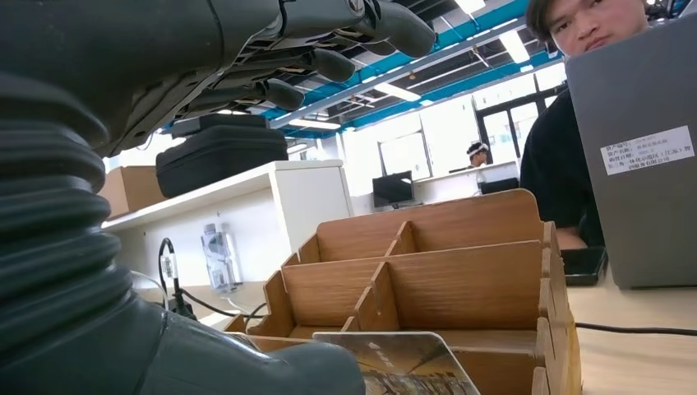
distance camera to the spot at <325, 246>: 34.2 cm
